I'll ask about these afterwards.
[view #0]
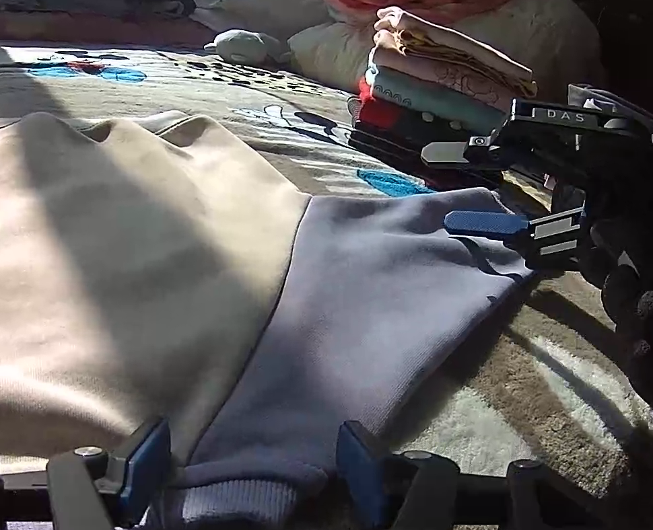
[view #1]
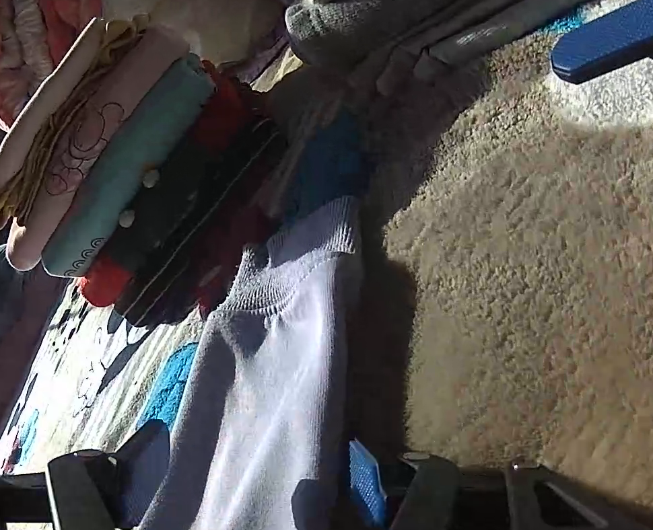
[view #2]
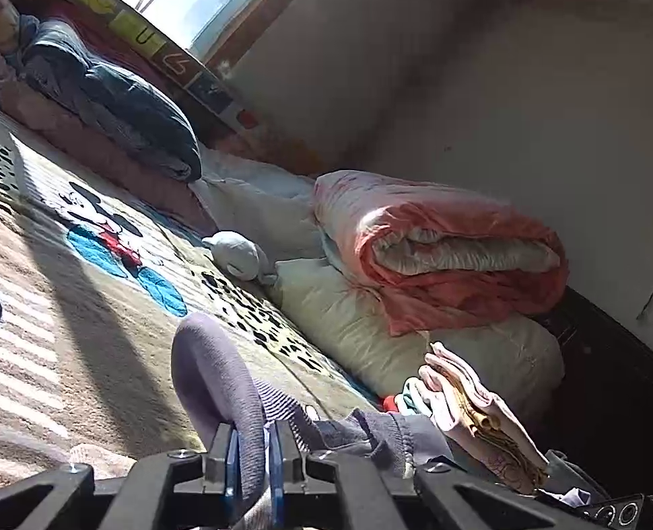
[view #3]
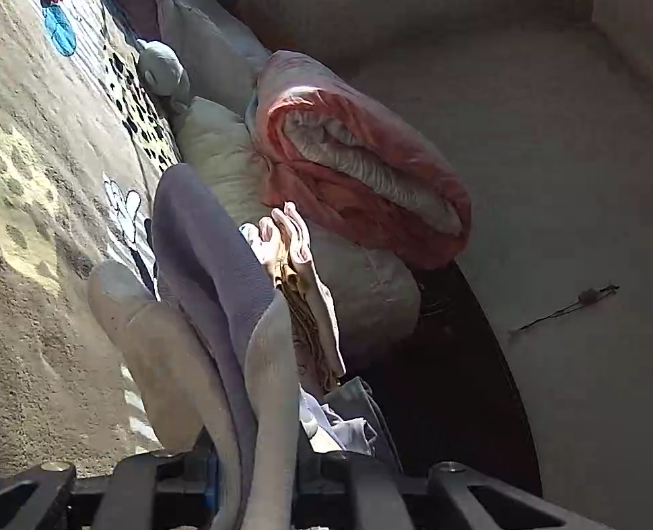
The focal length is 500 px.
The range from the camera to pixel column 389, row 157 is 107.7 centimetres.
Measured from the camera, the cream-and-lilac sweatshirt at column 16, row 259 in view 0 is 19.0 centimetres away.
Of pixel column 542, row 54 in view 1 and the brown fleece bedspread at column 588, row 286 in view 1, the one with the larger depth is pixel column 542, row 54 in view 1.
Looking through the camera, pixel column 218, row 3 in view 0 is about 128.4 centimetres away.
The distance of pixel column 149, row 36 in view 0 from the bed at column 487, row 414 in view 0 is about 128.7 centimetres.
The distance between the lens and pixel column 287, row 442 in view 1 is 14.1 centimetres.
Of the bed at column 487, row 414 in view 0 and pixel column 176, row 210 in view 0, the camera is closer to the bed at column 487, row 414 in view 0.
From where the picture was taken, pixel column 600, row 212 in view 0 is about 24.1 centimetres away.
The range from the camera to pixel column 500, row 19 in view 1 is 17.4 centimetres.
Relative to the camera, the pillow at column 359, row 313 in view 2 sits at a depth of 107.0 centimetres.
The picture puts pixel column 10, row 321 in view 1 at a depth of 107.5 centimetres.
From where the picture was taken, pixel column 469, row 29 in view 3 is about 207.4 centimetres away.
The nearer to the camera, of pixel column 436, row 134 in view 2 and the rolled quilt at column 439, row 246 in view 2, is the rolled quilt at column 439, row 246 in view 2.
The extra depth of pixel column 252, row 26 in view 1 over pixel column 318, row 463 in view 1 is 41.7 centimetres.
